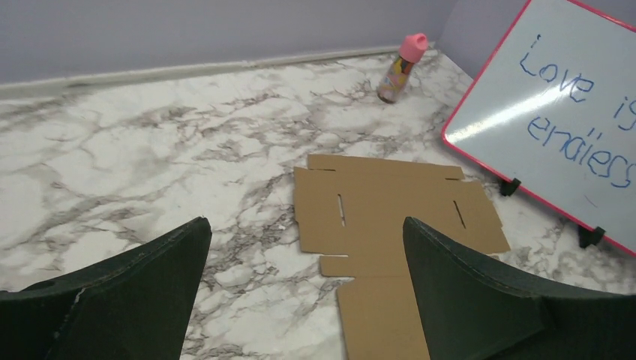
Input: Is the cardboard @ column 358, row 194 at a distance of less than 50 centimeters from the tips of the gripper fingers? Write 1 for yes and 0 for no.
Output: 1
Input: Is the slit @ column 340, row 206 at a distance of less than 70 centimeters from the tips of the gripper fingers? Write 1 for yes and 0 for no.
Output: 1
